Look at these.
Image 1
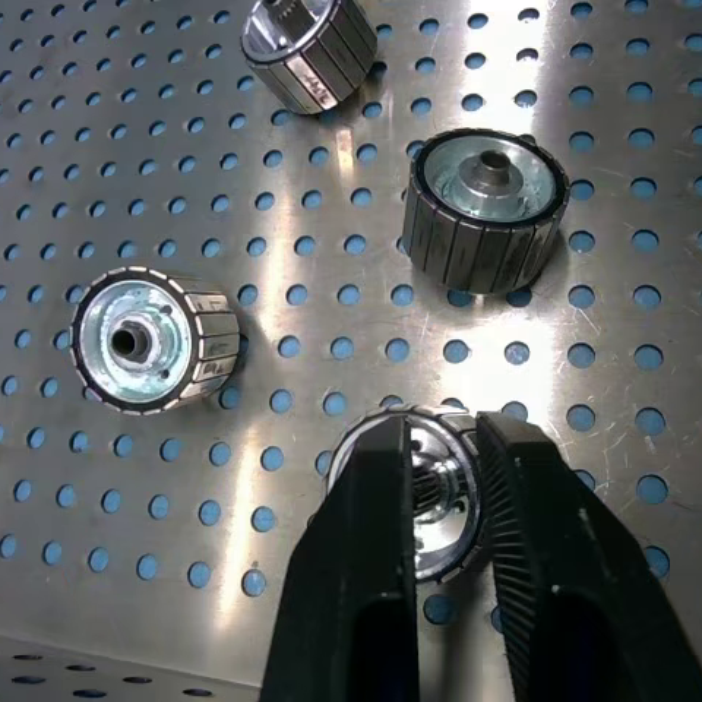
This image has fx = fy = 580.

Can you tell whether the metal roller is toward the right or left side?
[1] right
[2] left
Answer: [1] right
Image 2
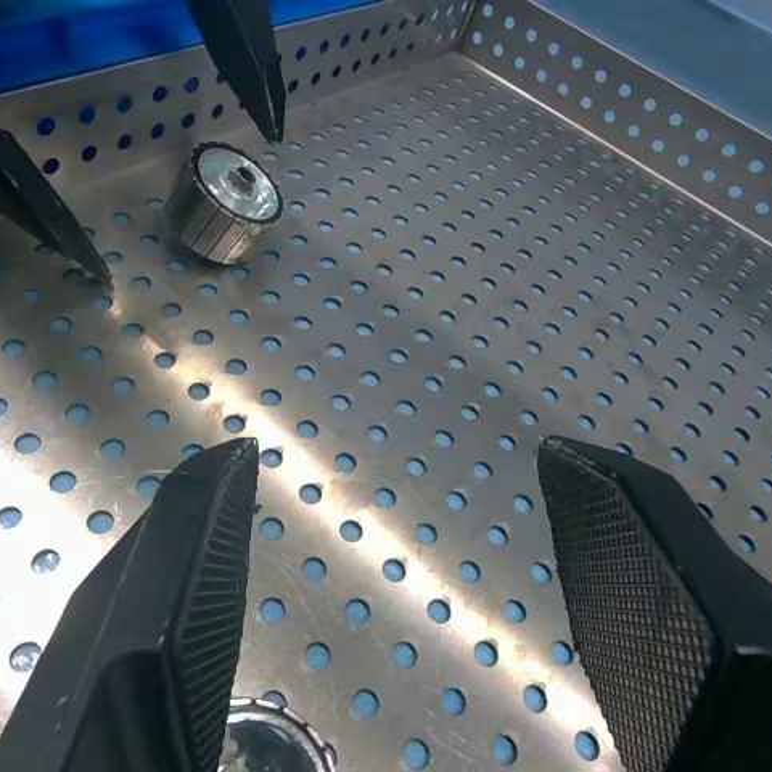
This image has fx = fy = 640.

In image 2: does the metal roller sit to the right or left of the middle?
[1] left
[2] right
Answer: [1] left
